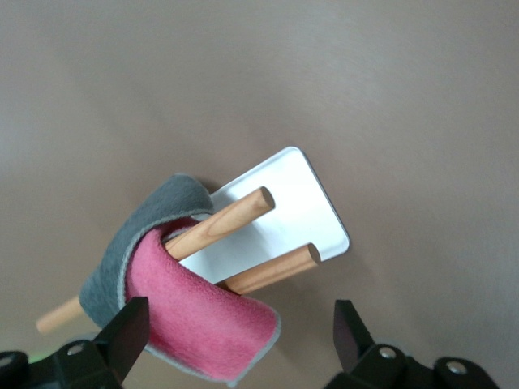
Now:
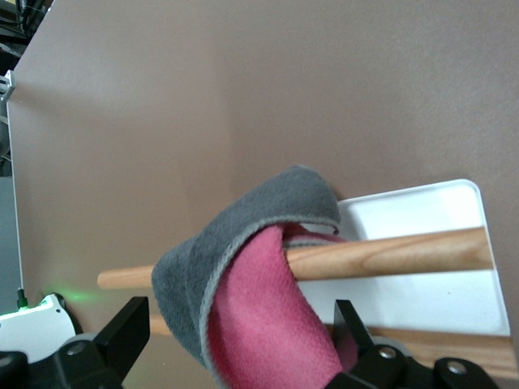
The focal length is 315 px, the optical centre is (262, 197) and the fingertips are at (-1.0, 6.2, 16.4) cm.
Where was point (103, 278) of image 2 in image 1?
[42, 323]
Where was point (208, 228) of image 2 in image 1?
[108, 249]
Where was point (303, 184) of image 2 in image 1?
[175, 190]
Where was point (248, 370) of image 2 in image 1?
[175, 336]
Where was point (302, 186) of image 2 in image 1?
[173, 192]
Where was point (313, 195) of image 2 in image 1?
[182, 196]
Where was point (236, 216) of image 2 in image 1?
[125, 233]
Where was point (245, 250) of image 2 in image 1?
[136, 253]
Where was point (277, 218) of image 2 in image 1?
[154, 223]
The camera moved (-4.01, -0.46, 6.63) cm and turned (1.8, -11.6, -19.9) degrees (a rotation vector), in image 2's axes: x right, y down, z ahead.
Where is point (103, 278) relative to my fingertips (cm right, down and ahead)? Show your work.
In image 1: (42, 323)
Lens distortion: small
Without the rotation = (42, 323) rotated by (-1.8, 11.6, 19.9) degrees = (97, 255)
Parallax in y = 255 − 278 = -23 px
Pixels from centre = 255 − 197 = 58 px
Depth = (focal length × move down − pixels from centre × move ahead) / parallax = (315 × (-0.46) − 58 × 6.63) / (-23) = (-144.9 − 384.54) / (-23) = -529.44 / (-23) = 23.0 cm
Right of the camera = (x − centre x) × depth / focal length = (103 − 262) × 23.0 / 315 = -11.6 cm
Down from the camera = (y − centre y) × depth / focal length = (278 − 197) × 23.0 / 315 = 5.9 cm
Offset = (right, down, depth) − fingertips = (-11.6, 5.9, 23.0) − (-1.0, 6.2, 16.4) = (-10.6, -0.3, 6.6) cm
Is that point where the fingertips would close? no
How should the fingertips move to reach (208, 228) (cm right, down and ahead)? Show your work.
In image 1: (108, 249)
Lens distortion: small
Without the rotation = (108, 249) rotated by (-1.8, 11.6, 19.9) degrees = (170, 214)
Parallax in x = 170 − 208 = -38 px
Pixels from centre = 170 − 262 = -92 px
Depth = (focal length × move right − pixels from centre × move ahead) / parallax = (315 × (-4.01) − (-92) × 6.63) / (-38) = (-1263.15 − (-609.96)) / (-38) = -653.19 / (-38) = 17.2 cm
Right of the camera = (x − centre x) × depth / focal length = (208 − 262) × 17.2 / 315 = -2.9 cm
Down from the camera = (y − centre y) × depth / focal length = (228 − 197) × 17.2 / 315 = 1.7 cm
Offset = (right, down, depth) − fingertips = (-2.9, 1.7, 17.2) − (-1.0, 6.2, 16.4) = (-1.9, -4.5, 0.8) cm
Is that point where the fingertips would close? no
